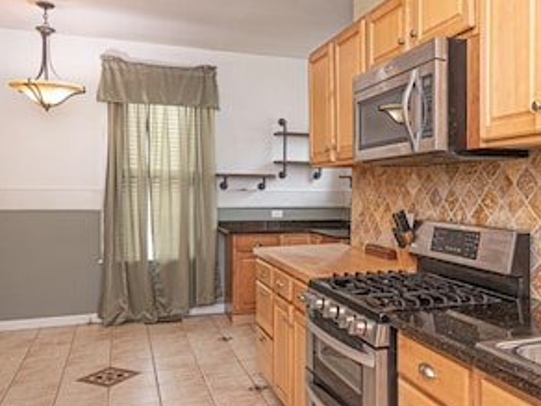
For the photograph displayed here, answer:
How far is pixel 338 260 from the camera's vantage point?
3221 mm

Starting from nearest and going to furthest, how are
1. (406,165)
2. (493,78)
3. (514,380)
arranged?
(514,380) → (493,78) → (406,165)

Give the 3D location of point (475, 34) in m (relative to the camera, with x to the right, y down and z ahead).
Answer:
(0.72, -0.59, 1.90)

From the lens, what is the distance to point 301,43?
5.36 m

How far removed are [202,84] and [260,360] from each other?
2.87m

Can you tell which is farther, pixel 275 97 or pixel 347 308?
pixel 275 97

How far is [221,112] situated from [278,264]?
9.48 ft

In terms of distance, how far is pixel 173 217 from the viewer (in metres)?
5.50

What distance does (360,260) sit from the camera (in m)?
3.21

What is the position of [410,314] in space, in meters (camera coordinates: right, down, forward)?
(0.46, 0.36, 1.85)

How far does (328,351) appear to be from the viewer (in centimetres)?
229

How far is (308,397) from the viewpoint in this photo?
2529 millimetres

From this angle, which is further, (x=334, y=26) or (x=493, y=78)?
(x=334, y=26)

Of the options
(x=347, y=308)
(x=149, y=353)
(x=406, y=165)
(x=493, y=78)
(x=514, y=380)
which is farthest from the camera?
(x=149, y=353)

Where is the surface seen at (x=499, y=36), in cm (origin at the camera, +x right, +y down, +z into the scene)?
(74, -54, 174)

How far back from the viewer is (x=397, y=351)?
1826 millimetres

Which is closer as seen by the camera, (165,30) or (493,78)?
(493,78)

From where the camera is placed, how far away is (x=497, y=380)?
4.42ft

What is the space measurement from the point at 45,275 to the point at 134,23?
233 centimetres

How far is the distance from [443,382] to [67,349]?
378 centimetres

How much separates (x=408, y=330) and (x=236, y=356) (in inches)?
111

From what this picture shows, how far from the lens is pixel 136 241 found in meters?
5.41

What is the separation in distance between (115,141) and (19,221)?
1.06 meters
